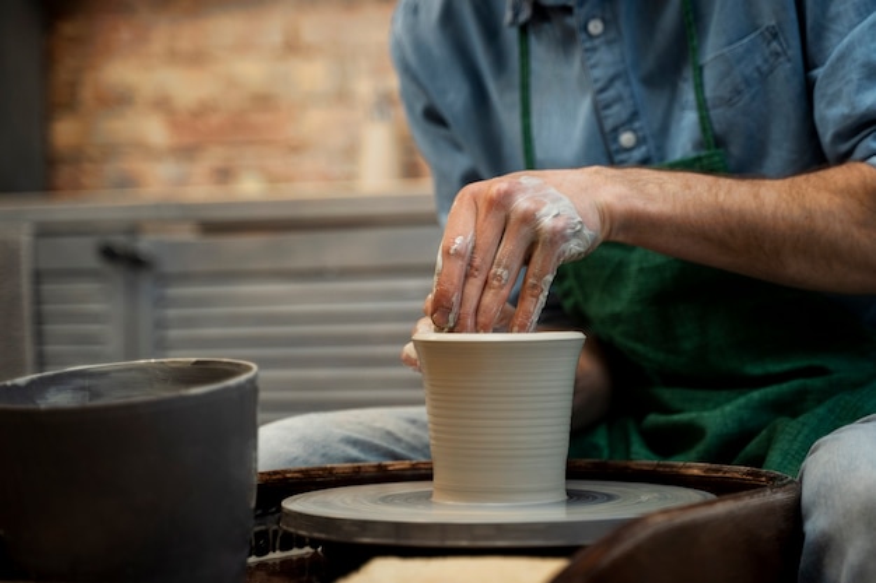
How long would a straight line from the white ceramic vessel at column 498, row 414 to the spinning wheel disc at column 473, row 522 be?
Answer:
0.16 meters
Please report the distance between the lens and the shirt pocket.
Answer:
1.58 meters
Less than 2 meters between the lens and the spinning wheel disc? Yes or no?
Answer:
yes
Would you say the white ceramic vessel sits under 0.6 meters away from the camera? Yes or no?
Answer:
no
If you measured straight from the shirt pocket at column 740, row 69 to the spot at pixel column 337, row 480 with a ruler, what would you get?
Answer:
0.54 meters
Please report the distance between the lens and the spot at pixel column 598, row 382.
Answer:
1.64 meters
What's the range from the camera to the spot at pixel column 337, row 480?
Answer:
1.37 meters
